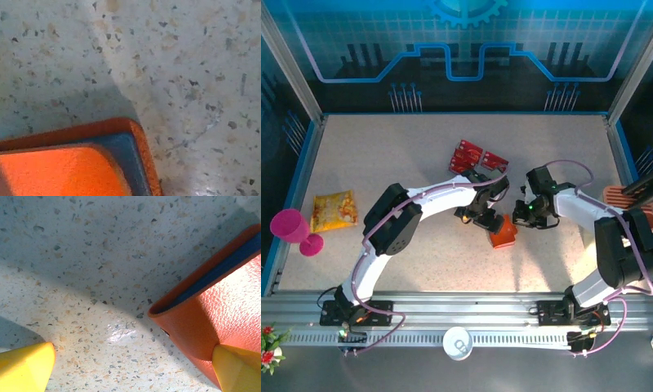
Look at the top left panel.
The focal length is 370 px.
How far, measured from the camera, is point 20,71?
0.435ft

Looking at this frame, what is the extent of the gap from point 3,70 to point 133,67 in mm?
53

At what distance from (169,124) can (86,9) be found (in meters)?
0.042

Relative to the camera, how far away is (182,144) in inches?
4.23

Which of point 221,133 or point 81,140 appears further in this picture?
point 81,140

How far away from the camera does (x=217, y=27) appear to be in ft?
0.311

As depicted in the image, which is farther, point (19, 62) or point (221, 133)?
point (19, 62)

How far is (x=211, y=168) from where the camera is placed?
0.342ft

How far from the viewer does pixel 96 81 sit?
11.8 centimetres

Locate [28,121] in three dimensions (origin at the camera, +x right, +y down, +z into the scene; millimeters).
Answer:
(-36, 9, 137)

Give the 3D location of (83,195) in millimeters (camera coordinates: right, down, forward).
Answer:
(-14, 30, 113)

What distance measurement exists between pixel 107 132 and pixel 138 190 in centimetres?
2.2

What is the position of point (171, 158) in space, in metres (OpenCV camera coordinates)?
(0.013, 0.018, 0.110)

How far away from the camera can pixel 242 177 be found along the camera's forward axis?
0.328 feet

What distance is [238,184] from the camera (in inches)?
3.97

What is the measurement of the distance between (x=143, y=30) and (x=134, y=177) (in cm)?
4.2

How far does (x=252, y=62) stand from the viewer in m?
0.092

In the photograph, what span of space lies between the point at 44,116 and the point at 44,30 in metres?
0.029

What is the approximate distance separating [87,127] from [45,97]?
0.019 meters

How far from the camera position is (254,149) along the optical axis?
96 mm

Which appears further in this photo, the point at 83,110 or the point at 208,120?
the point at 83,110
